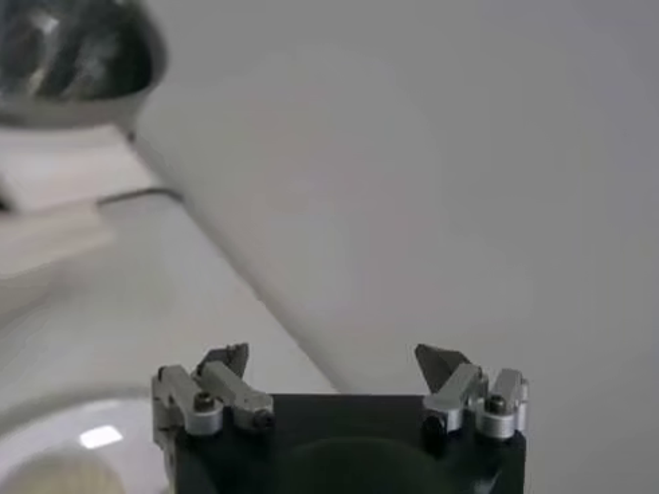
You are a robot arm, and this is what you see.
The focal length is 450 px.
**How far does the camera sit from the spot at (426, 57)? Answer in inches. Digits only.**
16.6

**What distance is there between the spot at (426, 57) and the spot at (501, 235)? Answer in inches. Digits only.**
7.2

**closer to camera: the spot at (470, 255) or the spot at (597, 208)?**
spot at (597, 208)

**How far off is the spot at (470, 255) from the spot at (430, 70)? Answer in inches. Digits only.**
7.1

**What's the straight distance from the spot at (540, 396) over to the spot at (501, 121)? Answer in inches. Digits only.**
10.5

**What depth does the camera see the spot at (501, 121) at? Answer in inches. Digits only.**
15.7

